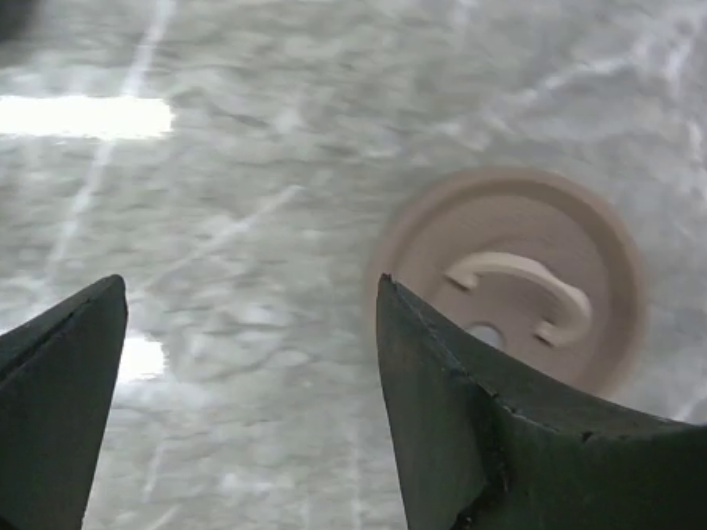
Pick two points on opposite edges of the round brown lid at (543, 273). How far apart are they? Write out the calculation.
True span ≈ 11.7 cm
Edge pixels: (394, 224), (644, 307)
Apparent span = √((644 − 394)² + (307 − 224)²) = 263 px
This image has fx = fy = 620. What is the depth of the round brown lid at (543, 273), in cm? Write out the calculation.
Distance from the camera = focal length × true span ÷ apparent span = 620 × 11.7 ÷ 263 = 27.6 cm
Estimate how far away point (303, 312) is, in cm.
27.3
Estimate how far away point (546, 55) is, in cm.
26.5
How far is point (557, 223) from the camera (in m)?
0.264
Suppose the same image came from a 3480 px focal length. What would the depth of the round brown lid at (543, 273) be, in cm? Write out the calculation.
Distance from the camera = focal length × true span ÷ apparent span = 3480 × 11.7 ÷ 263 = 154.8 cm
